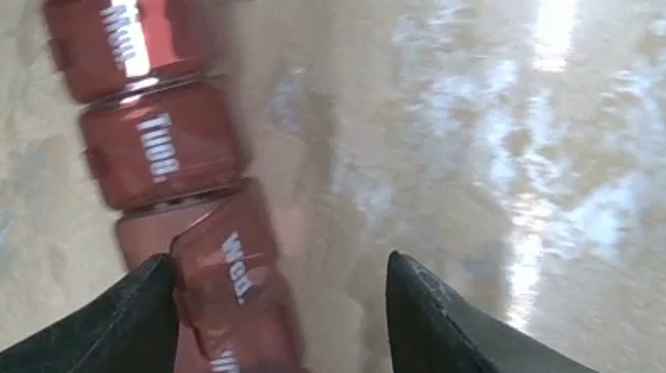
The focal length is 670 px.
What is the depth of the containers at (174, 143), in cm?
17.1
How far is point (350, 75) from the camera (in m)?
0.210
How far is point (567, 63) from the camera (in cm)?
19.6
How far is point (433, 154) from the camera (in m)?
0.203
